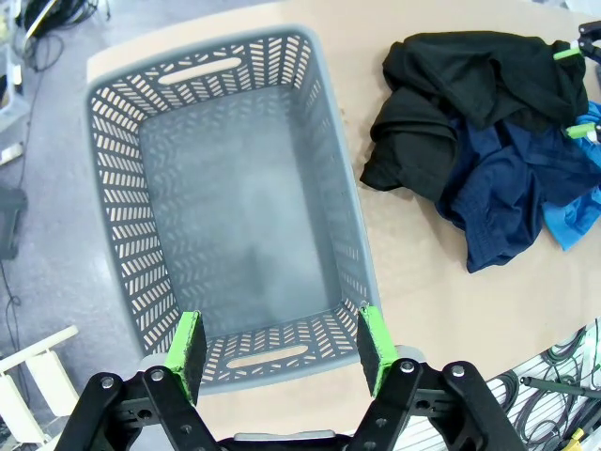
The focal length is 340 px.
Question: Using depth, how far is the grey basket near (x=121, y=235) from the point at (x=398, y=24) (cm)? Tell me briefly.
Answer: Just about 42.3 cm.

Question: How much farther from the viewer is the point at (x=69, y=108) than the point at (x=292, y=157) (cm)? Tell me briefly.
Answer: Close to 78.3 cm.

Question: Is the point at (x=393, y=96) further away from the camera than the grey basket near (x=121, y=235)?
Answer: Yes.

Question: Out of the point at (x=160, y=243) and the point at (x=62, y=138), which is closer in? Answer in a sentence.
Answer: The point at (x=160, y=243) is nearer.

